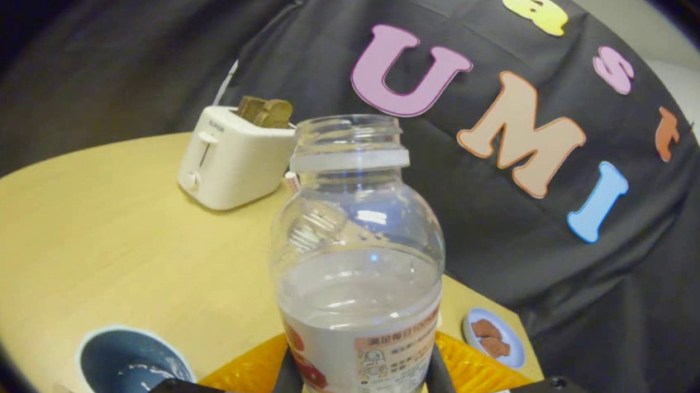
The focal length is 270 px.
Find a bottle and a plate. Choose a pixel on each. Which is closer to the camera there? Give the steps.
Bottle: at (358, 240), depth ≈ 8.5 cm
Plate: at (512, 360), depth ≈ 43.5 cm
Comparison: 8.5 < 43.5
Closer: bottle
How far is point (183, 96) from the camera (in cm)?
55.2
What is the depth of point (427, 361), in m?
0.10
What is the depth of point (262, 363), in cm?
10.0
